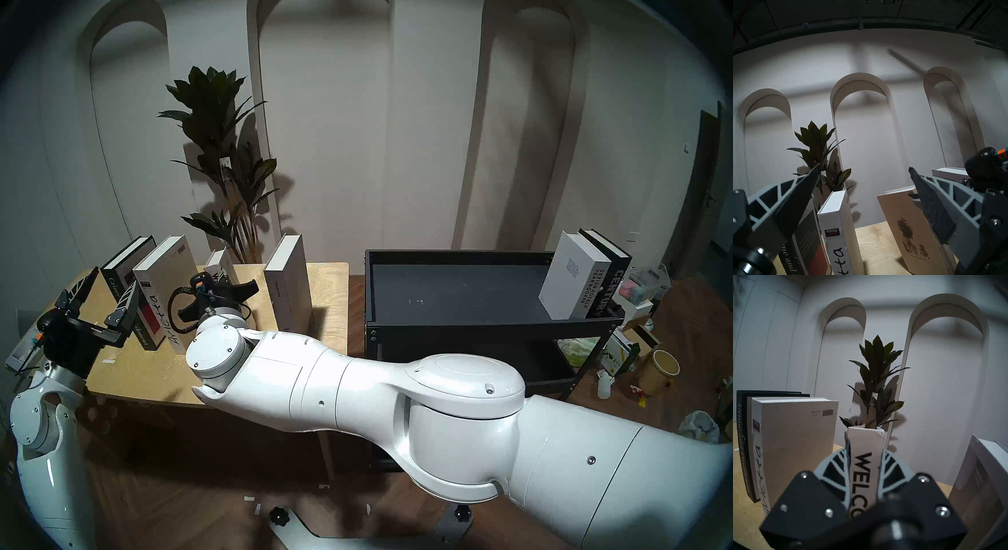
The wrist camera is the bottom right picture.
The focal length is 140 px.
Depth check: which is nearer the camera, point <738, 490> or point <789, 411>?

point <789, 411>

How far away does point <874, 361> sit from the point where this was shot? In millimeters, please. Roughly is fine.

1150

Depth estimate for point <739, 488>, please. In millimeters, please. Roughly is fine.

271

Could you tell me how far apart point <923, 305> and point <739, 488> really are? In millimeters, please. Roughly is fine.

1953

